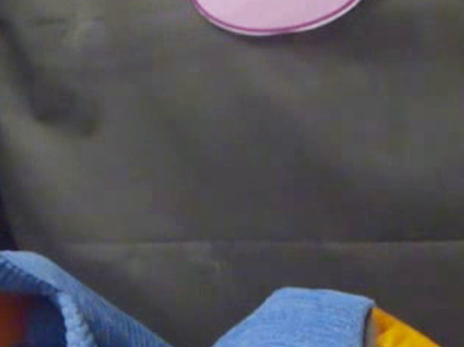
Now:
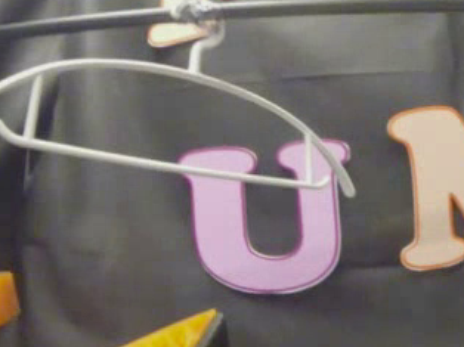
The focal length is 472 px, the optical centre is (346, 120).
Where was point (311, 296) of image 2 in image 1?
[341, 32]
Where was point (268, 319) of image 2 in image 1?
[286, 75]
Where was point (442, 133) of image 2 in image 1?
out of view
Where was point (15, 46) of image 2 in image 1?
out of view
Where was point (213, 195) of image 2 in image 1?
out of view
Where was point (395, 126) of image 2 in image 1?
out of view
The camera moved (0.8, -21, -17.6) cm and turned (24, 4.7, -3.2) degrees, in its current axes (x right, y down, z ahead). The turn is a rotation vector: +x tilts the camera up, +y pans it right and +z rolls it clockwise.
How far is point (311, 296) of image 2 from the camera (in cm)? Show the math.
In image 1: (341, 32)
Lens distortion: too large to triangulate
Depth by eye ≈ 71.0 cm
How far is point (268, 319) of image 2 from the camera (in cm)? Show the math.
In image 1: (286, 75)
Lens distortion: too large to triangulate
Depth by eye ≈ 69.8 cm
